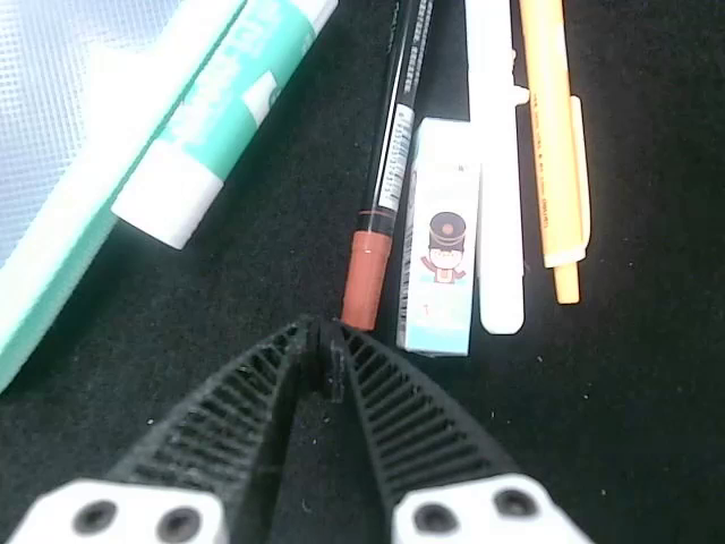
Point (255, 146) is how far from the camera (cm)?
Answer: Roughly 14.7 cm.
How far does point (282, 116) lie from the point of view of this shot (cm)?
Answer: That's 14.7 cm.
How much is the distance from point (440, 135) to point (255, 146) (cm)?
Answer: Looks like 5.2 cm.
